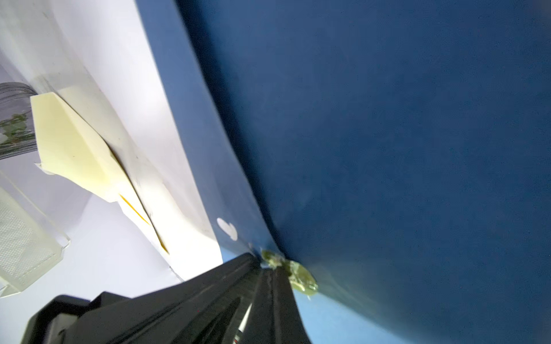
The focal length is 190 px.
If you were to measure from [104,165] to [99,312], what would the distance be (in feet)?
0.898

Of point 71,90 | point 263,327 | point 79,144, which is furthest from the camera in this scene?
point 79,144

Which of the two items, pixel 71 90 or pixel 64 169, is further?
pixel 64 169

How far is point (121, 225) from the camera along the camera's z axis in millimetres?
580

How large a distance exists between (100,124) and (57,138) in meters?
0.127

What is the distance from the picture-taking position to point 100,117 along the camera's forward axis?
0.554 feet

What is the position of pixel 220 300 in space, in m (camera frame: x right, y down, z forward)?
(-0.024, 0.057, 0.089)

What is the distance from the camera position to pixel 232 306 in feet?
0.334

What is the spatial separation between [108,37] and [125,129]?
3.51 inches

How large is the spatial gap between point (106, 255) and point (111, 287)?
91 mm

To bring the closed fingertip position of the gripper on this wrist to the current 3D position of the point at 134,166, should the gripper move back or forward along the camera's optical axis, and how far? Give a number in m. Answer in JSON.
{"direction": "forward", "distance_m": 0.092}

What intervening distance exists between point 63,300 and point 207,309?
83mm

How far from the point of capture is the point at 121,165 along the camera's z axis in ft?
0.720

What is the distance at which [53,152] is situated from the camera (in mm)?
251

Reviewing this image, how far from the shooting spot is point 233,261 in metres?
0.100

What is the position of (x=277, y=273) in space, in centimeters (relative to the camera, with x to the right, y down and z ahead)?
(0.2, 4.4, 8.7)

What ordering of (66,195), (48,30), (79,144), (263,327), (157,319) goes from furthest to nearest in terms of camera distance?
(66,195) > (79,144) > (48,30) > (157,319) > (263,327)

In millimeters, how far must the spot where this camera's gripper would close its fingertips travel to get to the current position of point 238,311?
27

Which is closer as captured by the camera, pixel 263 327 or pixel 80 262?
pixel 263 327

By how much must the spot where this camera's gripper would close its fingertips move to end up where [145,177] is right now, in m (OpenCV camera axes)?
(-0.122, -0.042, 0.089)

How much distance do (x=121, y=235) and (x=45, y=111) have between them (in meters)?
0.478

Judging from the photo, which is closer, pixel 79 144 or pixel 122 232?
pixel 79 144

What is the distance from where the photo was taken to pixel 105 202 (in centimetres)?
55.5

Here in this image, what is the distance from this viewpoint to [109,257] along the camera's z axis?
55.9cm

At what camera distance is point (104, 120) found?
16.4cm

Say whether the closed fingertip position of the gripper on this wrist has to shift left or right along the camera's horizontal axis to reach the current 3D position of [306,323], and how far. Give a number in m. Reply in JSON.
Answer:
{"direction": "right", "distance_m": 0.020}

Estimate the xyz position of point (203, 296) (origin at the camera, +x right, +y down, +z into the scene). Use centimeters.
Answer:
(-3.1, 5.5, 8.8)
